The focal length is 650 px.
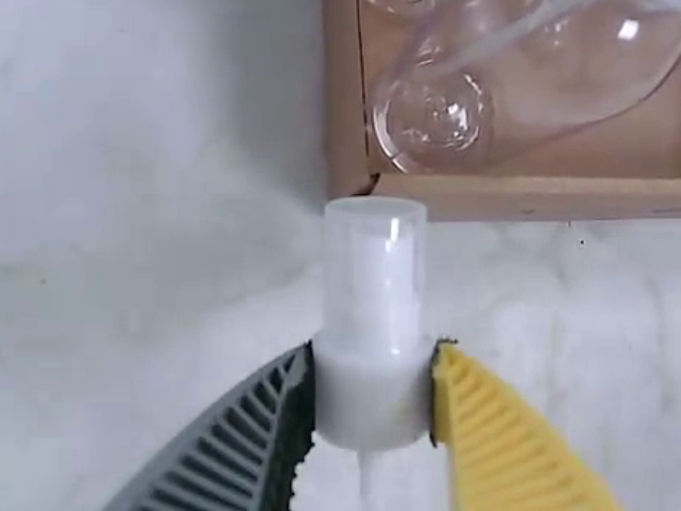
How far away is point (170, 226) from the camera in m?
0.197

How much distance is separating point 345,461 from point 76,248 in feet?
0.326

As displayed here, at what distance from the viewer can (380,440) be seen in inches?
4.99

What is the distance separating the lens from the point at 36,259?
0.621 feet

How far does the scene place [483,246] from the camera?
212 mm

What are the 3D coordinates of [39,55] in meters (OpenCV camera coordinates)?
(-0.087, -0.058, 0.198)

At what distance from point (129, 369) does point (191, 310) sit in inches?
0.92

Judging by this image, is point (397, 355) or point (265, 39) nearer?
point (397, 355)

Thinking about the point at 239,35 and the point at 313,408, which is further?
the point at 239,35

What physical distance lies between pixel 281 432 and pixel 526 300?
0.125 metres

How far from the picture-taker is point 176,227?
197mm

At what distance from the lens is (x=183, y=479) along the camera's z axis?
98 mm

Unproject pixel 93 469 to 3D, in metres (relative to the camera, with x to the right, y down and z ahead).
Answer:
(-0.068, 0.059, 0.185)

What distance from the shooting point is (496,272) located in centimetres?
21.1

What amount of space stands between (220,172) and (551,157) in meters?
0.108

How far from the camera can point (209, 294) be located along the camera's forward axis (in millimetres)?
195

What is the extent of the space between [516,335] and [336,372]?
0.102 m

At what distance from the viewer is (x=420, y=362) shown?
126 millimetres

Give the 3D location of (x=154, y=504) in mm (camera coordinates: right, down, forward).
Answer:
(-26, 35, 93)

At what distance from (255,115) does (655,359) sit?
155mm
